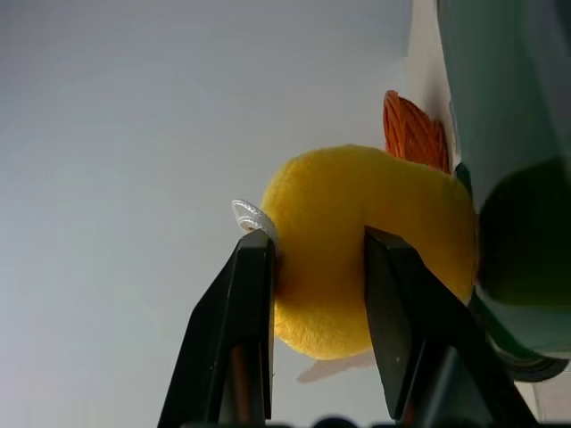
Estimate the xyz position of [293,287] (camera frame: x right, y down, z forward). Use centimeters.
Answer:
(0.2, 2.0, 9.4)

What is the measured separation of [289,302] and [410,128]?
400mm

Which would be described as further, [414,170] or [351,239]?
[414,170]

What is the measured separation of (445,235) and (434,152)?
35.9 cm

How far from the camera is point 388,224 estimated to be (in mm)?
104

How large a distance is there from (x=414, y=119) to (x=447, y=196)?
0.365 metres

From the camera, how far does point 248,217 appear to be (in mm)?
105

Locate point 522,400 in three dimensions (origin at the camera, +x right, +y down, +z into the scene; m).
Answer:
(0.042, 0.033, 0.062)

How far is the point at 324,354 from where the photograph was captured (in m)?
0.104

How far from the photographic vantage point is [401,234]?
0.348 feet

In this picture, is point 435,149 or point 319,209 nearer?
point 319,209

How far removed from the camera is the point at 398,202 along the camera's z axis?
0.108 metres

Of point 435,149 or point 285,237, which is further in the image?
point 435,149

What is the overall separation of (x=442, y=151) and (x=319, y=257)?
410 millimetres

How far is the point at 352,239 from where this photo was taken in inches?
3.78

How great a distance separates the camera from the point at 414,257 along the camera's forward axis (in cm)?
7.9

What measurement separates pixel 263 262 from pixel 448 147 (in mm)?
439

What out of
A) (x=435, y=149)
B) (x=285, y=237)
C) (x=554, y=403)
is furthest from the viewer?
(x=435, y=149)

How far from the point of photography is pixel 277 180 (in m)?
0.103

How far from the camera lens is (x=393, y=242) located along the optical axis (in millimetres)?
85

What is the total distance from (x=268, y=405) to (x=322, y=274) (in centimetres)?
3.5

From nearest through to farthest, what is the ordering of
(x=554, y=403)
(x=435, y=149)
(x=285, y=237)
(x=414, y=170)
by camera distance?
(x=285, y=237), (x=414, y=170), (x=554, y=403), (x=435, y=149)

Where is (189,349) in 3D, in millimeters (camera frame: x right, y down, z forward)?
(-17, 25, 64)
